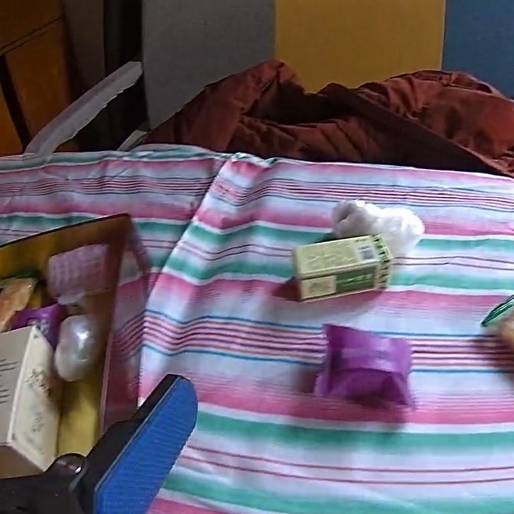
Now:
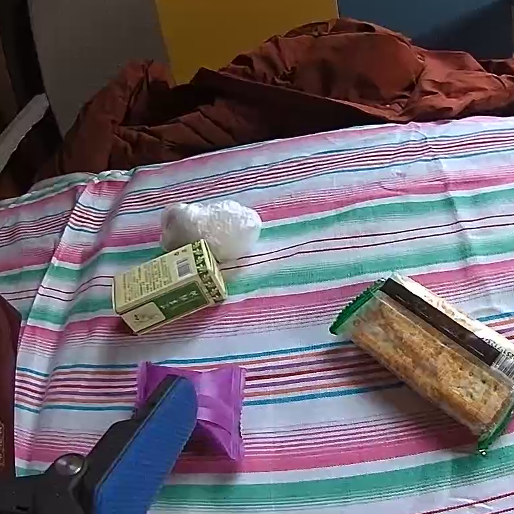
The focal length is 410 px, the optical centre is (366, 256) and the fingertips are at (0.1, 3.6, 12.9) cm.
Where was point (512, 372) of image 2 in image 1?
out of view
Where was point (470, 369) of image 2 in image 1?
out of view
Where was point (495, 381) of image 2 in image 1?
out of view
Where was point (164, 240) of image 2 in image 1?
[336, 227]
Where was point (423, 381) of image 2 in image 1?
out of view
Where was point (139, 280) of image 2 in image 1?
[323, 255]
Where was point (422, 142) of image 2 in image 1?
out of view
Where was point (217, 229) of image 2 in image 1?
[390, 230]
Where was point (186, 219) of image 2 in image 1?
[367, 215]
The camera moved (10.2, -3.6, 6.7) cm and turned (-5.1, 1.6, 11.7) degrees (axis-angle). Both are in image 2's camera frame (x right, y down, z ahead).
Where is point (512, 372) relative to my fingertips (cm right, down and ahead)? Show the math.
Match in image 1: out of view, so can't triangulate
Depth: about 19.2 cm
Right of the camera: about 7.4 cm
Down from the camera: about 5.8 cm
From the fingertips = (right, down, depth) - fingertips = (7.4, 5.8, 19.2) - (0.1, 3.6, 12.9) = (7.3, 2.2, 6.3) cm
Between the fingers? no
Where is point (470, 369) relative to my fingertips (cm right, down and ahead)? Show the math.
Match in image 1: out of view, so can't triangulate
Depth: about 19.7 cm
Right of the camera: about 5.3 cm
Down from the camera: about 5.7 cm
From the fingertips = (right, down, depth) - fingertips = (5.3, 5.7, 19.7) - (0.1, 3.6, 12.9) = (5.2, 2.1, 6.8) cm
Between the fingers? no
